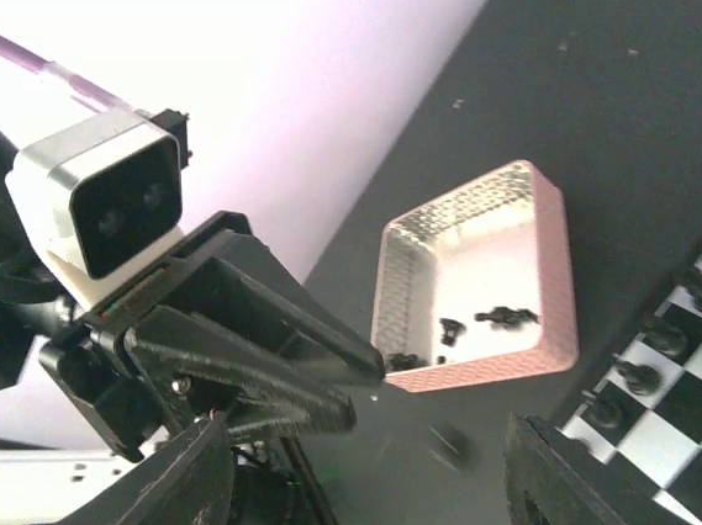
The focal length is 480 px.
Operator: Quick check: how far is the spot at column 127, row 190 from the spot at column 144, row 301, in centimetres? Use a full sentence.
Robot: The distance from the spot at column 127, row 190 to the spot at column 144, row 301 is 4.6cm.
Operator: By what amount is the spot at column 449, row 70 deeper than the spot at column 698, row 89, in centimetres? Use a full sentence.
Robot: Behind the spot at column 698, row 89, at a greater camera distance, sits the spot at column 449, row 70, by 28.1cm.
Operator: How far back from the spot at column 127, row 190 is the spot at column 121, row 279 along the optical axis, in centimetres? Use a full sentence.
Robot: The depth offset of the spot at column 121, row 279 relative to the spot at column 127, row 190 is 3.6cm.
